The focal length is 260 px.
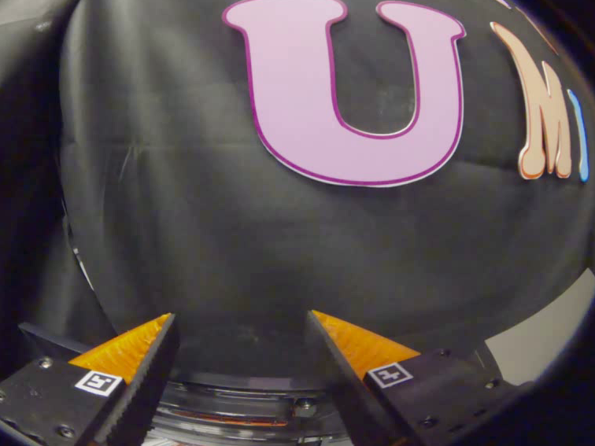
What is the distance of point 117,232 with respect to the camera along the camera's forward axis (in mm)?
294

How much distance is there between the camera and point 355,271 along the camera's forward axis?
0.385 m

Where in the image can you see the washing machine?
[238, 405]

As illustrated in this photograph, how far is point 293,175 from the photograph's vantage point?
1.081 ft

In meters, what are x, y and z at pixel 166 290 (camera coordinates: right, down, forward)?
(-0.207, 0.130, 0.367)

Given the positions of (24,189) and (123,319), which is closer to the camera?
(24,189)

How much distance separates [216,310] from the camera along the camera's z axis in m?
0.394

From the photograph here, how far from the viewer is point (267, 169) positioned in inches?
12.81

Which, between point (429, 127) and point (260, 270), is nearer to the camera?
point (429, 127)

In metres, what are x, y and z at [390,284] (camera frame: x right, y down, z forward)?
(0.156, 0.113, 0.393)

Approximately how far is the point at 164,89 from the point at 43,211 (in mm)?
244

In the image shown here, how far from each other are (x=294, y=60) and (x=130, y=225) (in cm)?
33.3

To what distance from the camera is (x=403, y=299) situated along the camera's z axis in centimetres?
40.4

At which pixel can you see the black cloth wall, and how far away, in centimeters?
(207, 220), 34.9 centimeters

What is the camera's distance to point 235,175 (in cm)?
32.7

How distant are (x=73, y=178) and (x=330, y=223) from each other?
35.3 centimetres

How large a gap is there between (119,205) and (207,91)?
0.691 ft

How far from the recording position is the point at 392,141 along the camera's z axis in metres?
0.298
